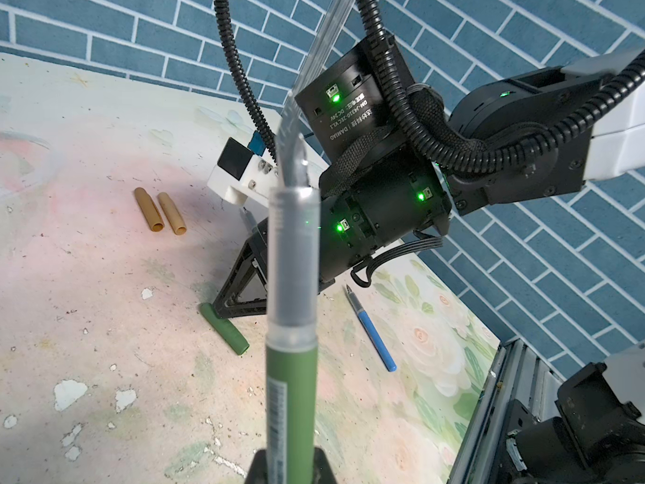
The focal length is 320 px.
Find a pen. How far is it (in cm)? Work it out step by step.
Pixel: (354, 300)
Opposite edges: (346, 286), (394, 371)
Size in pixels = sqrt((394 - 346)**2 + (371 - 286)**2) = 98 px
Physical size ~ 12.3 cm
Distance = focal length * physical size / size in pixels = 320 * 12.3 / 98 = 40.2 cm
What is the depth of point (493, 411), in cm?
44.4
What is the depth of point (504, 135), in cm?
16.3
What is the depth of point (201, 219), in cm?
40.0
